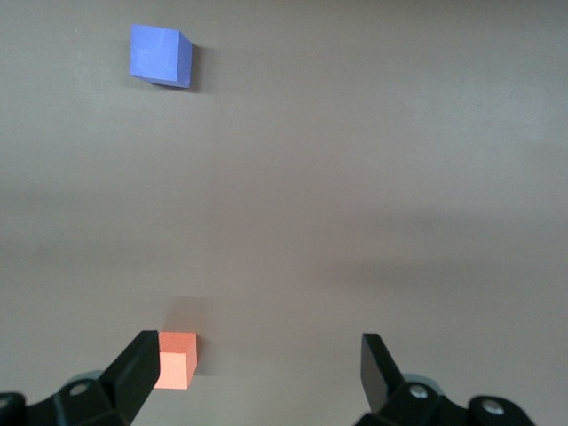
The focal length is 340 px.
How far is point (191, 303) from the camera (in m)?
0.563
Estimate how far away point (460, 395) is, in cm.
60.8
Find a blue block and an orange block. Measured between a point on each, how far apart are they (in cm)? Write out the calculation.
Blue block: pixel (161, 51), depth ≈ 42.6 cm
Orange block: pixel (178, 346), depth ≈ 54.2 cm
Offset across the image ≈ 41.4 cm
Depth offset = 54.2 − 42.6 = 11.6 cm
Straight-line distance = √(offset across the image² + depth offset²) = √(41.4² + 11.6²) = 43.0 cm
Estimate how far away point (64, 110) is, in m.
0.494
